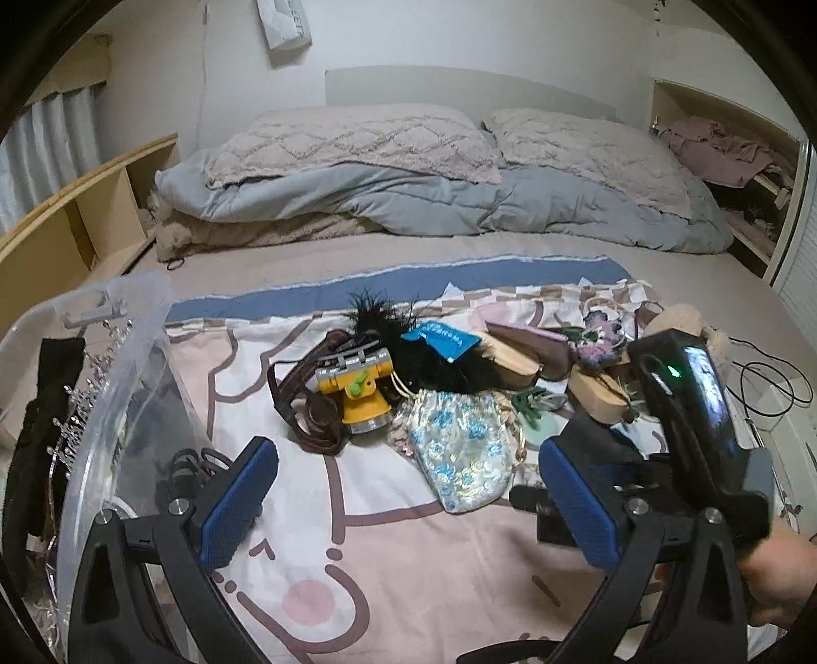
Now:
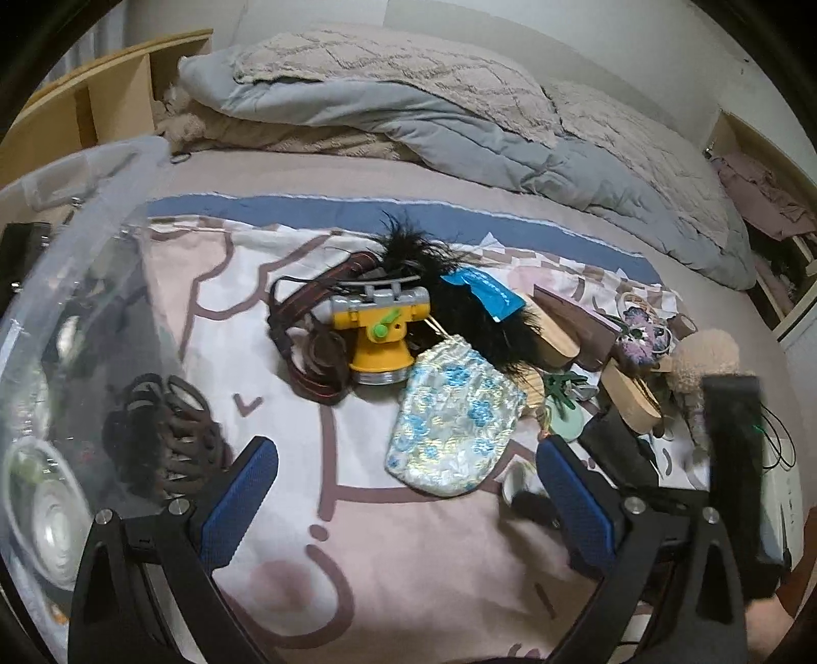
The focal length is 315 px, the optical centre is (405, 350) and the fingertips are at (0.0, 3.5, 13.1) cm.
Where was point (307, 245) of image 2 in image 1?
[295, 331]
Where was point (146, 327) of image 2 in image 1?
[180, 415]
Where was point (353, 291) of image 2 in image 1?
[332, 363]
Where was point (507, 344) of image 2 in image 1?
[464, 379]
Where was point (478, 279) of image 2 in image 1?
[433, 330]
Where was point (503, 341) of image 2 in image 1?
[460, 378]
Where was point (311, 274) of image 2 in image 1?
[302, 354]
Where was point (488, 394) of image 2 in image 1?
[471, 414]
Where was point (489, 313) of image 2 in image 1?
[443, 357]
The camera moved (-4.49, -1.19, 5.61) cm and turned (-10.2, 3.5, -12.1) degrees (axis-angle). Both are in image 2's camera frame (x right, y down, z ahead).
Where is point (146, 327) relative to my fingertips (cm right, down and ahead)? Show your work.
In image 1: (180, 415)
Lens distortion: too large to triangulate
Depth by eye ≈ 15.8 cm
Right of the camera ≈ -17.4 cm
Down from the camera ≈ -1.5 cm
Offset = (right, down, depth) - fingertips = (-17.4, -1.5, 15.8) - (0.0, 3.5, 13.1) = (-17.4, -5.0, 2.7) cm
Is that point where the fingertips would close? no
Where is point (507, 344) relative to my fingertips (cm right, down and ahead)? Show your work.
In image 1: (464, 379)
Lens distortion: small
Without the rotation = (464, 379) rotated by (10.2, -3.5, 12.1) degrees = (443, 333)
Parallax in x = 443 - 507 = -64 px
Pixels from centre = 443 - 405 = 38 px
Depth = (focal length * move right - pixels from centre * move ahead) / parallax = (315 * (-4.49) - 38 * 5.61) / (-64) = (-1414.35 - 213.18) / (-64) = -1627.53 / (-64) = 25.4 cm
Right of the camera ≈ 8.5 cm
Down from the camera ≈ -0.6 cm
Offset = (right, down, depth) - fingertips = (8.5, -0.6, 25.4) - (0.0, 3.5, 13.1) = (8.5, -4.1, 12.3) cm
Is that point where the fingertips would close? no
